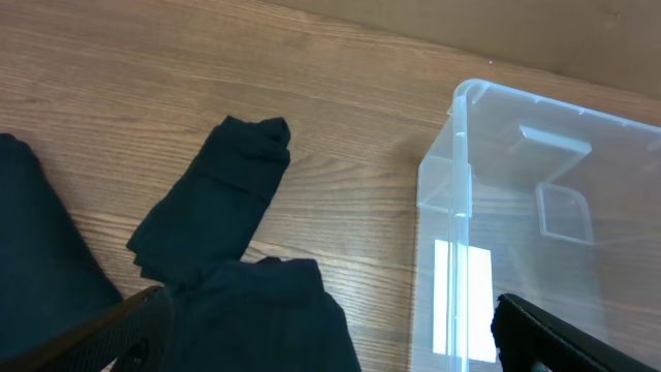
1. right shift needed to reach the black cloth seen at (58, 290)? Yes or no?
no
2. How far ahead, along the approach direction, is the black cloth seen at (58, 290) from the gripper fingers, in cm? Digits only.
13.9
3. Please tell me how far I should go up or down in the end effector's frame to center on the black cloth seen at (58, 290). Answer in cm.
12.7 down
